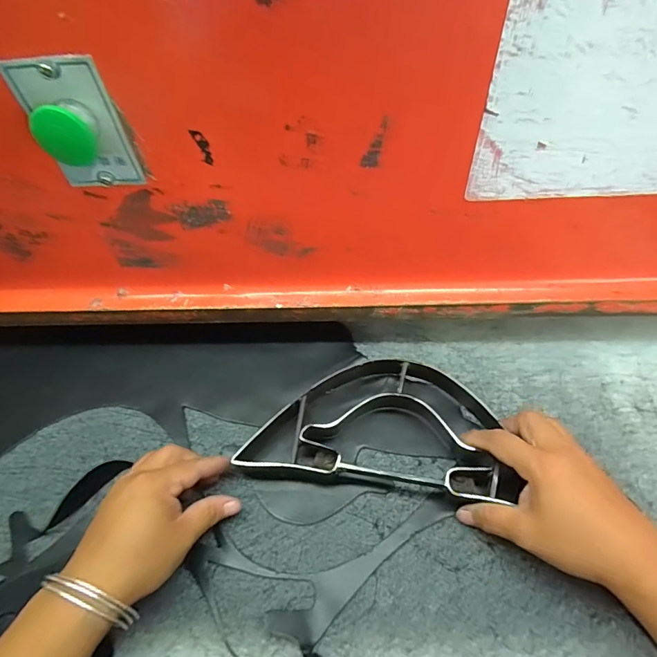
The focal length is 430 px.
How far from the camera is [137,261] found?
1.337 feet

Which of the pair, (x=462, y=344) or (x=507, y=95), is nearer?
(x=507, y=95)

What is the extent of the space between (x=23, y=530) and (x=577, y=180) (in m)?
0.532

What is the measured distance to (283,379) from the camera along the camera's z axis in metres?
0.449

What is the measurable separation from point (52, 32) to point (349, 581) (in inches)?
16.60

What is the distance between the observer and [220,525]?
36.5 cm

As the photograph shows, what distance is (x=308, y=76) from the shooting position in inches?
10.71

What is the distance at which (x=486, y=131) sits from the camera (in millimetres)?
295

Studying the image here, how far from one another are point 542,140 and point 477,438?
230 mm

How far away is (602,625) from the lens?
314 millimetres

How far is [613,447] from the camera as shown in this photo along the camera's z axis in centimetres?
38.8

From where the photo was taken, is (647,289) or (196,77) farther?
(647,289)

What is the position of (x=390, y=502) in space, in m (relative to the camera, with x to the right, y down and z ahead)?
(0.053, 0.150, 0.373)

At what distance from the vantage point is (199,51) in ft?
0.861

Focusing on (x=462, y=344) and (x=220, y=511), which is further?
(x=462, y=344)

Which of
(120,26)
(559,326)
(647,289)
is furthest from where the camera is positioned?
(559,326)

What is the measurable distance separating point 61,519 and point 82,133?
0.308 m

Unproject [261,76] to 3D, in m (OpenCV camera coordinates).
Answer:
(-0.043, -0.159, 0.273)

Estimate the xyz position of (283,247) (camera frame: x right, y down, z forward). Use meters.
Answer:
(-0.040, -0.072, 0.384)

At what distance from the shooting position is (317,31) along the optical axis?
25.2 cm

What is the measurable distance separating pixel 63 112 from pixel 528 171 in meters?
0.318

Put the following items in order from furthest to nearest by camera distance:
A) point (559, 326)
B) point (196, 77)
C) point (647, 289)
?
point (559, 326), point (647, 289), point (196, 77)

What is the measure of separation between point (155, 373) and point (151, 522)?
0.197 m
